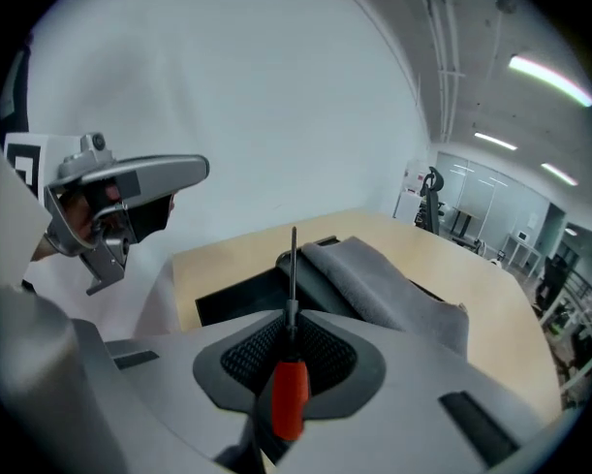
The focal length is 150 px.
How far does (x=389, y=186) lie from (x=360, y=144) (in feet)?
2.71

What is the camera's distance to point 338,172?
2.230 feet

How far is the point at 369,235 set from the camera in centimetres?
52.6

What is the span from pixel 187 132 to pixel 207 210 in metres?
0.20

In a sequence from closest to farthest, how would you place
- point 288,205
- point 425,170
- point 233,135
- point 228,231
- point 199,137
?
point 199,137 → point 233,135 → point 228,231 → point 288,205 → point 425,170

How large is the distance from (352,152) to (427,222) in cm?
67.5

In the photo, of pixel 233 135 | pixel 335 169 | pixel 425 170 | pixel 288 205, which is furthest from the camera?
pixel 425 170

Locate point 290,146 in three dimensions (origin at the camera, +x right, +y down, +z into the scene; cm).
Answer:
(-2.0, -30.8, 45.3)

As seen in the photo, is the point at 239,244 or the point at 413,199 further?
the point at 413,199

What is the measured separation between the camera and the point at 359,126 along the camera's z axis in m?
0.65

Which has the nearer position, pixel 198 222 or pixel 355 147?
pixel 198 222

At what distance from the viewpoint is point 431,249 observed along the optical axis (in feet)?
1.48

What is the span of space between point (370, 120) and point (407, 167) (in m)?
1.32

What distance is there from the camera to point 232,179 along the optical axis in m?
0.38

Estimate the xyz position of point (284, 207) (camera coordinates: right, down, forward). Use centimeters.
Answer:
(-4.4, -10.9, 54.1)

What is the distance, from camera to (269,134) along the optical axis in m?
0.39

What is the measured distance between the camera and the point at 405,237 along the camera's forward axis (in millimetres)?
538

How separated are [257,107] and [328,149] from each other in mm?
357

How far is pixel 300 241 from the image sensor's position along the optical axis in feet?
1.46

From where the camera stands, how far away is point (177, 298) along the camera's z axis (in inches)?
8.09

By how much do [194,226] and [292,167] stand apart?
14.59 inches

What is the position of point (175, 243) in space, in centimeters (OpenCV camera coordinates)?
(-31.9, 1.8, 32.6)

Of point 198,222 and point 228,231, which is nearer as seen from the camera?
point 198,222
